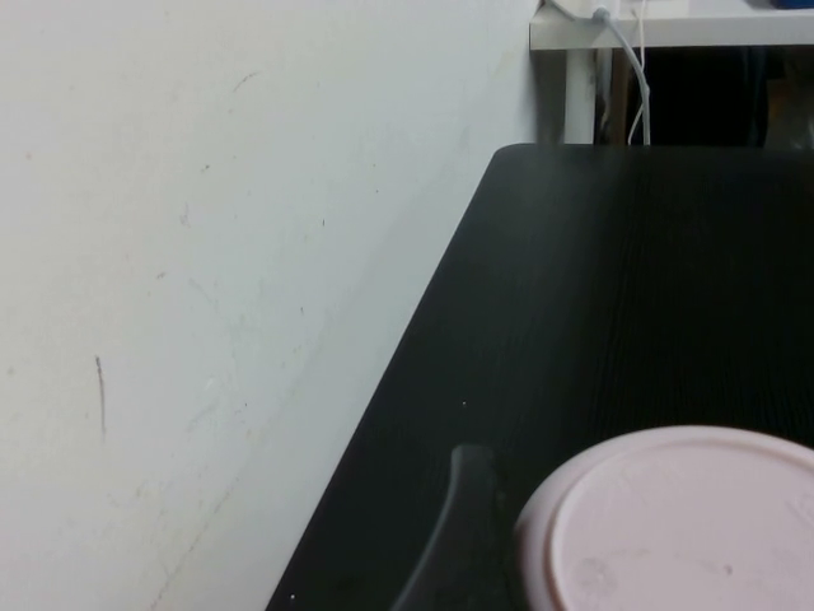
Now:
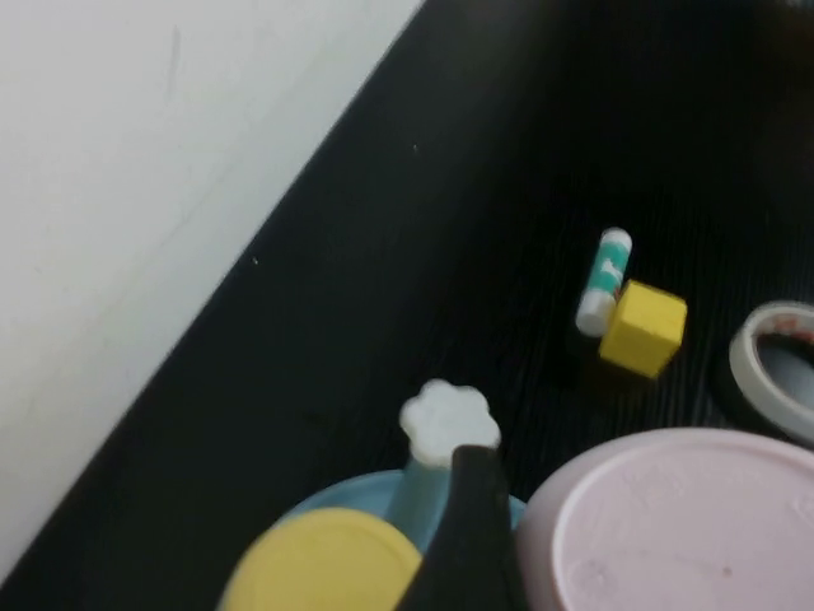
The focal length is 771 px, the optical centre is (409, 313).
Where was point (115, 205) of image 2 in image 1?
[28, 587]
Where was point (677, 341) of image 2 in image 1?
out of view
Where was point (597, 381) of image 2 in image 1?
out of view
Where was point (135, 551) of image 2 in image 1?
out of view
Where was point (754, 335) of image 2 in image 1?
out of view
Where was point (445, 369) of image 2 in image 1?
out of view
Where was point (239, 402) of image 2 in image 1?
out of view
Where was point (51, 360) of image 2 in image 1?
out of view
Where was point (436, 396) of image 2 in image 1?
out of view
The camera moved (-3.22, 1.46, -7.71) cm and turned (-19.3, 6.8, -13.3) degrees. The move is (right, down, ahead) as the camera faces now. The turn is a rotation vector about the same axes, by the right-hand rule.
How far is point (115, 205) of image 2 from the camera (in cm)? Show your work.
Same point in image 1: (28, 587)
Lens distortion: small
With the camera's turn undone = (28, 587) rotated by (19.3, -6.8, 13.3) degrees = (-99, 221)
Disparity in x = -99 - 115 = -214 px
Pixels from centre = -99 - 409 = -508 px
Depth = (focal length * move right - pixels from centre * move ahead) / disparity = (771 * (-3.22) - (-508) * (-7.71)) / (-214) = (-2482.62 - 3916.68) / (-214) = -6399.3 / (-214) = 29.9 cm
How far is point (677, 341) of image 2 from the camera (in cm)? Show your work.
Same point in image 1: out of view, so can't triangulate
Depth ≈ 44.4 cm
